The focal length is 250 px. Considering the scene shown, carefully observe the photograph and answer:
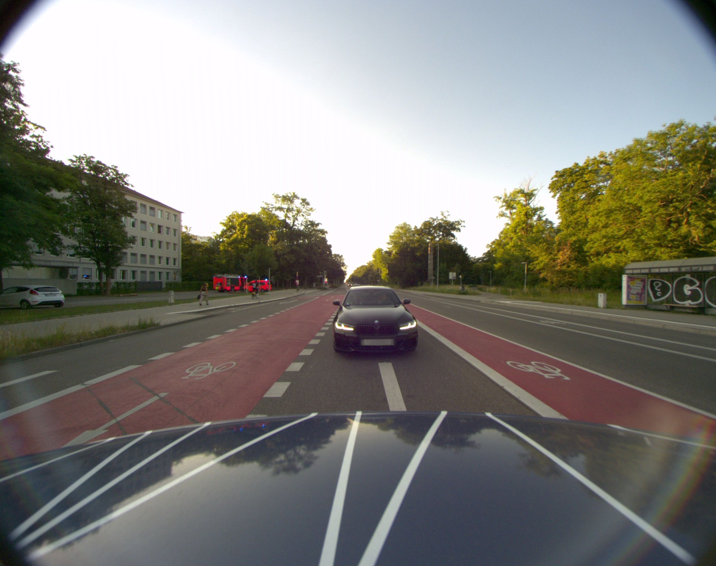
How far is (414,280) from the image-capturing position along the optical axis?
76201mm

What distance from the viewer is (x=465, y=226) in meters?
72.9

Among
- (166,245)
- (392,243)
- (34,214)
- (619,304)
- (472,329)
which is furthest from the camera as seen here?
(392,243)

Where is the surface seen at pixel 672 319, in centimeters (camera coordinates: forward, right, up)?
(1192, 1484, -159)

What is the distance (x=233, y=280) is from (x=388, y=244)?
4711 centimetres

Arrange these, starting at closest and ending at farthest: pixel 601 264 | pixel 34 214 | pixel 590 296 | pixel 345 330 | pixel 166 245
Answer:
pixel 345 330 < pixel 34 214 < pixel 590 296 < pixel 601 264 < pixel 166 245

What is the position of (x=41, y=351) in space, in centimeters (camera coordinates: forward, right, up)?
(620, -784, -163)

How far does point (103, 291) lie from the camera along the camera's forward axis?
30.9 metres

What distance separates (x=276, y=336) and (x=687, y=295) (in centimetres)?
2147

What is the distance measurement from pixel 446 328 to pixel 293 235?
52669 mm

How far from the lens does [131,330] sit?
28.9ft

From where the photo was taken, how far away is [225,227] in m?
66.8

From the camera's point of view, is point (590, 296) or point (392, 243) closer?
point (590, 296)

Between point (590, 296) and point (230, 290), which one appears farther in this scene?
point (230, 290)

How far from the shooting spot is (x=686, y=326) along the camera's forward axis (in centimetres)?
980

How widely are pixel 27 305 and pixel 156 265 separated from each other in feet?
138

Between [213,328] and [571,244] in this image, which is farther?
[571,244]

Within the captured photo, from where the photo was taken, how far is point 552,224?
5102 cm

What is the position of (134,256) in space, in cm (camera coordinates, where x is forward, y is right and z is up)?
(4674, -4172, 540)

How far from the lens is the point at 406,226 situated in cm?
7679

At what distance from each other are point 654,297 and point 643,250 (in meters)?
12.6

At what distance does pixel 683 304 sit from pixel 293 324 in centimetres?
2112

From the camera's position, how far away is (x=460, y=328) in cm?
935
